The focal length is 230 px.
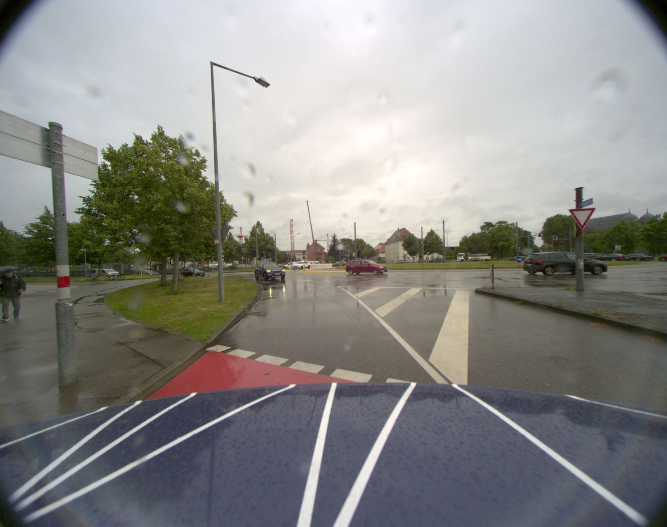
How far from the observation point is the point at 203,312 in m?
8.27

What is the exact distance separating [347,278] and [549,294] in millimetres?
13806

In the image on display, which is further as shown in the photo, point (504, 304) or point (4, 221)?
point (4, 221)

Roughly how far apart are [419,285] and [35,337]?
15.0 metres

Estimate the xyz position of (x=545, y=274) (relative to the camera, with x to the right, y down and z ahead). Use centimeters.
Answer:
(1392, 55, 1547)

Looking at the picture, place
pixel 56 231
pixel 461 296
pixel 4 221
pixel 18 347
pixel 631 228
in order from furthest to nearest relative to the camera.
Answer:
pixel 631 228, pixel 4 221, pixel 56 231, pixel 461 296, pixel 18 347

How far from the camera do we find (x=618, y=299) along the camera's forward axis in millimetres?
7236

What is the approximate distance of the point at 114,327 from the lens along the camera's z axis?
6.76 metres

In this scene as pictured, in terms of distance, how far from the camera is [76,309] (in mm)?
10085

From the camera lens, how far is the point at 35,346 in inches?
208

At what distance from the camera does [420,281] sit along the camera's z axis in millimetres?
15813

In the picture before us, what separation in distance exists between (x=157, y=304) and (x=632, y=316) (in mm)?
15782

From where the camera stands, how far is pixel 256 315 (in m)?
7.91

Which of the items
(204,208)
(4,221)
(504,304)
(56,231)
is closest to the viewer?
(504,304)

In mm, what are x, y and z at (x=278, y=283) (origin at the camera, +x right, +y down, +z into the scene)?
(-5030, 1547, 20910)

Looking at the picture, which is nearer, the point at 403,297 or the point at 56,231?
the point at 403,297

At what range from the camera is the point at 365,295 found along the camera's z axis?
11.1 meters

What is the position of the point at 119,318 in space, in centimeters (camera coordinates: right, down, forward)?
(-732, 179, 795)

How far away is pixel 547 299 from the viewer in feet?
25.1

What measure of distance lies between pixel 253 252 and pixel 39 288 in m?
72.1

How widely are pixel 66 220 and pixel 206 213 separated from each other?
180 ft

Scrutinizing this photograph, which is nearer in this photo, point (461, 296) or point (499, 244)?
point (461, 296)

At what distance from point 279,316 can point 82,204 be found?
1897cm
